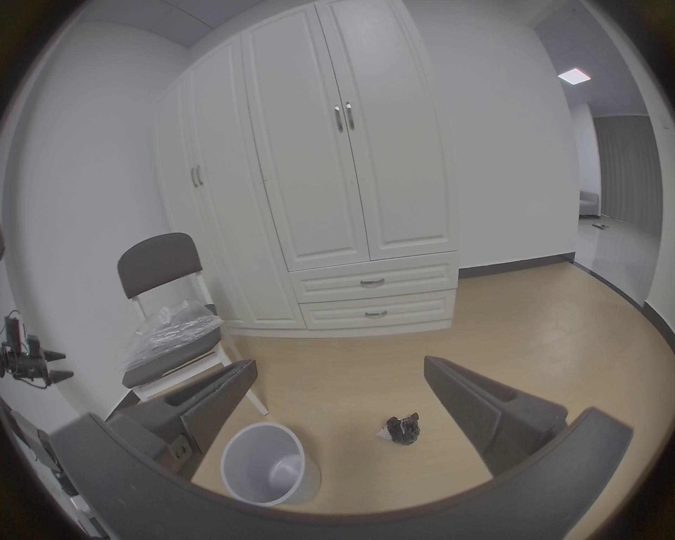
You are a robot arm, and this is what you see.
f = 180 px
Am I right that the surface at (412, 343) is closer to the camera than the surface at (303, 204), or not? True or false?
False

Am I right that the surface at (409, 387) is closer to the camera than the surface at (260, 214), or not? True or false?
True

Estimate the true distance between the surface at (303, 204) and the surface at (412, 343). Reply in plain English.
The 3D distance between the surface at (303, 204) and the surface at (412, 343) comes to 85 centimeters.

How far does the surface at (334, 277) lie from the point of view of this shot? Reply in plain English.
Judging by eye, the surface at (334, 277) is 85 centimeters from the camera.

